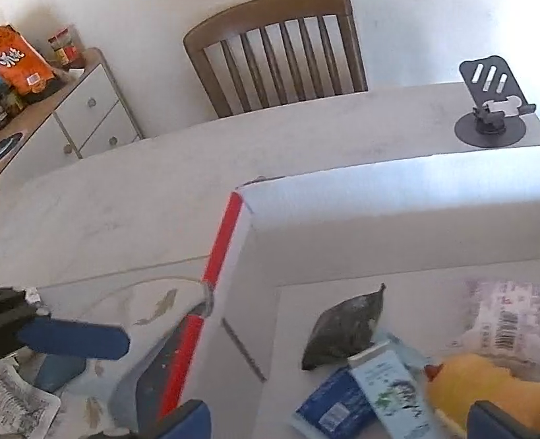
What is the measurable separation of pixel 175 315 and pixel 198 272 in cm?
5.5

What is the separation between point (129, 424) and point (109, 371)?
70mm

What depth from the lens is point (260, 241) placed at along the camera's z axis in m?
0.400

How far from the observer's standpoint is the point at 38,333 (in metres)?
0.221

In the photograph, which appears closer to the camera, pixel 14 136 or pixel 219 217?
pixel 219 217

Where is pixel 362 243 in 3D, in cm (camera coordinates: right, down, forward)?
(7.4, 1.8, 38.7)

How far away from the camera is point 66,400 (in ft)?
1.396

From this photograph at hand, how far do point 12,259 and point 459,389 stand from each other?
66.4 cm

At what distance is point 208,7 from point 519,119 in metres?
0.986

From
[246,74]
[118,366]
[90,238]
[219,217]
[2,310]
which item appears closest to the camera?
[2,310]

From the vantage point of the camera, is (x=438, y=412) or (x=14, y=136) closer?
(x=438, y=412)

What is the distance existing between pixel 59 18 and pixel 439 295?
1.394 meters

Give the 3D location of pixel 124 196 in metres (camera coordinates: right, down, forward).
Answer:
(-0.204, -0.036, 0.675)

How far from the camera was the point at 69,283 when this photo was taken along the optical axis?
56.8 cm

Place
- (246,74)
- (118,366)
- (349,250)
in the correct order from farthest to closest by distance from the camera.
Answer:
(246,74)
(118,366)
(349,250)

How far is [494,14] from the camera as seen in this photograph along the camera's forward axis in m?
1.127

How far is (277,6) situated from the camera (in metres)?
1.185

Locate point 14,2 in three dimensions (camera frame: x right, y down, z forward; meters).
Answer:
(-0.802, -0.690, 1.272)

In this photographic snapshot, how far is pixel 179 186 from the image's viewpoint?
63.6 cm

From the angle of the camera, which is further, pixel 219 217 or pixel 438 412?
pixel 219 217

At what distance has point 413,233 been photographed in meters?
0.371

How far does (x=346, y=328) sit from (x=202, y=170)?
37.6cm

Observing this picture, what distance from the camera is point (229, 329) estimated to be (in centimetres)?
32.3
